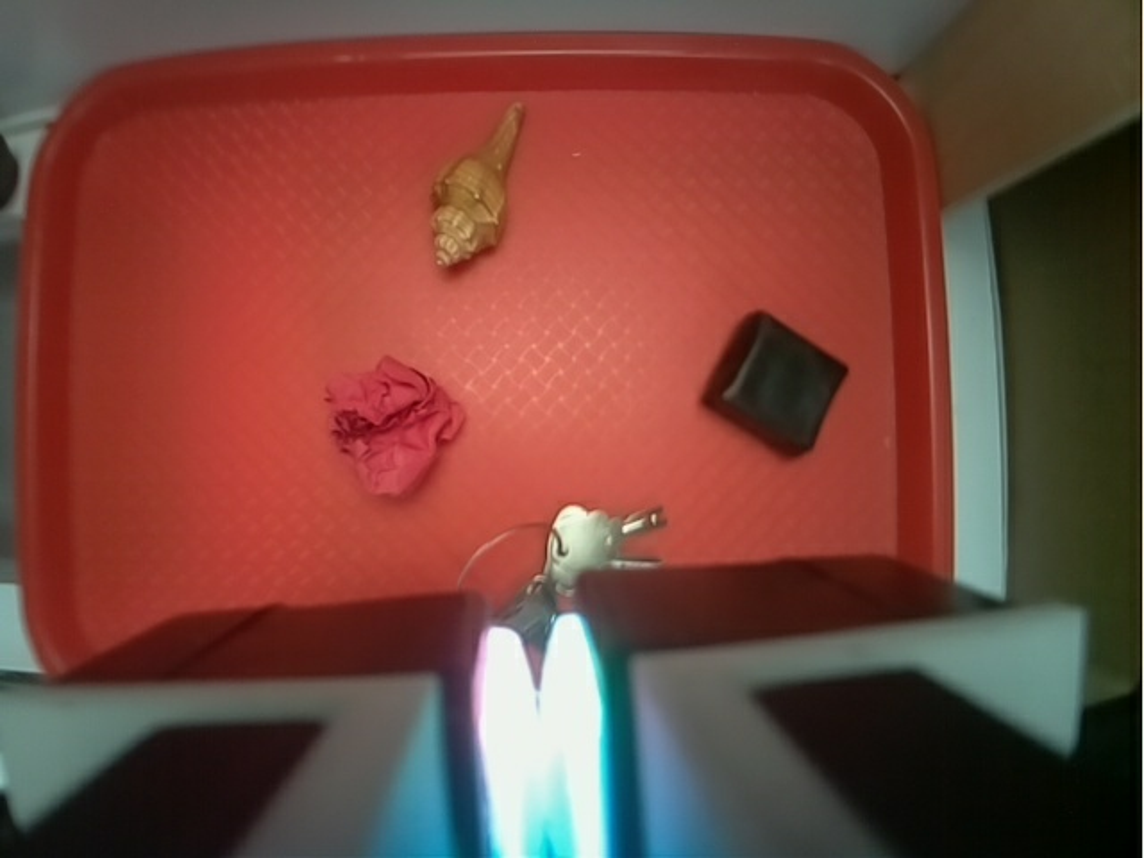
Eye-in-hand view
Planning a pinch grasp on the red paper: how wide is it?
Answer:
For the red paper, the width is 51 millimeters.
